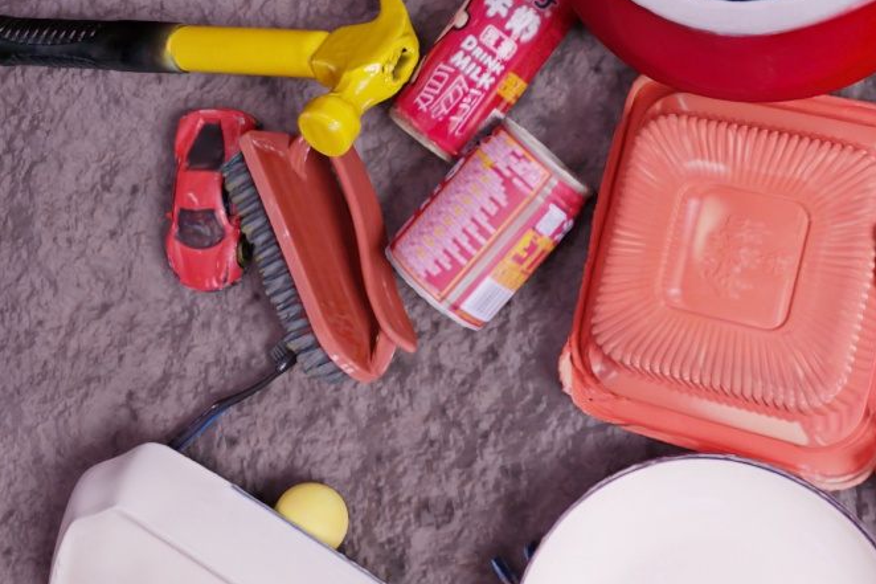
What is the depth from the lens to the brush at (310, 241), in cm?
65.2
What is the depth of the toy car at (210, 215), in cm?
69.9
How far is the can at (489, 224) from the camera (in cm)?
62.3
